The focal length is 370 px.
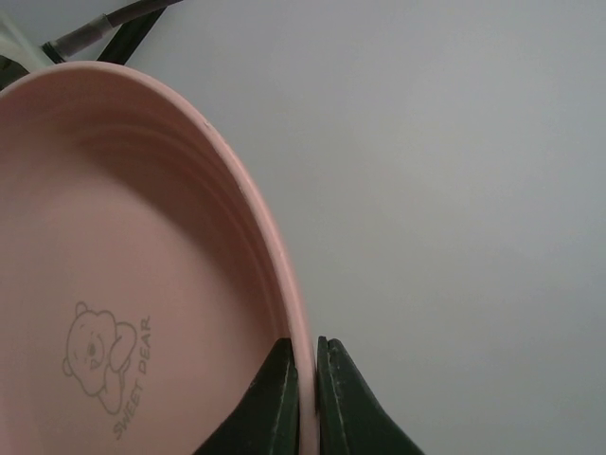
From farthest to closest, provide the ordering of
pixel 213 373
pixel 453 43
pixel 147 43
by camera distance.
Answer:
pixel 147 43, pixel 453 43, pixel 213 373

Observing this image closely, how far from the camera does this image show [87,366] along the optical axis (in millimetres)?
133

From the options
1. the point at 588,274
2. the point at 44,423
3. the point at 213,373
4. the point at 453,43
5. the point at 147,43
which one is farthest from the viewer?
the point at 147,43

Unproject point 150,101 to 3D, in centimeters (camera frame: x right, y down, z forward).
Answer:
(-4.6, -3.8, 11.2)

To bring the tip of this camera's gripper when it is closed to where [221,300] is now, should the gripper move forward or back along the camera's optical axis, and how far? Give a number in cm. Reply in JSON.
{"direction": "forward", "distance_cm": 2.2}

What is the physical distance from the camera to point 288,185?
569 mm

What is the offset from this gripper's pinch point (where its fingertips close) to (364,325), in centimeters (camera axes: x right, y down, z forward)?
(8.6, 10.2, 41.7)

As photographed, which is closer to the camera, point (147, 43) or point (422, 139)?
point (422, 139)

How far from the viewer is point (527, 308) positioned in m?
0.460

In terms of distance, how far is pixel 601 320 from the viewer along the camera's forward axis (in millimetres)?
438

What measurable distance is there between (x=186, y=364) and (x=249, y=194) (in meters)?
0.066

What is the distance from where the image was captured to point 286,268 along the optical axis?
8.2 cm

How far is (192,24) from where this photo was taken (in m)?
0.660

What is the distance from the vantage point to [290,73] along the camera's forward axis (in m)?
0.592

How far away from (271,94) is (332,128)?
0.401ft

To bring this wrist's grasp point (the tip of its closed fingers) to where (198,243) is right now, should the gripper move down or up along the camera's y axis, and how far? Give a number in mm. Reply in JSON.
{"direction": "up", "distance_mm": 29}

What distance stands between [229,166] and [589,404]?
54.2cm

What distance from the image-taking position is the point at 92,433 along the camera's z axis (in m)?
0.129

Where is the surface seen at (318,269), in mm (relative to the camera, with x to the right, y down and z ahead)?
(25, 62, 540)

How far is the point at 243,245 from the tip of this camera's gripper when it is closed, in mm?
40

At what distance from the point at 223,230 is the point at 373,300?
426 mm

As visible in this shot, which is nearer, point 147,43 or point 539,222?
point 539,222

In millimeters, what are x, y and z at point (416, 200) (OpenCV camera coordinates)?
(160, -37, 514)

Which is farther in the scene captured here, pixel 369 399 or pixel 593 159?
pixel 593 159

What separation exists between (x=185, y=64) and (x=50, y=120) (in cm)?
58.4

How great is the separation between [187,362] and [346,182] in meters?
0.451

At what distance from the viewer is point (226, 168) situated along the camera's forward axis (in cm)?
9.2
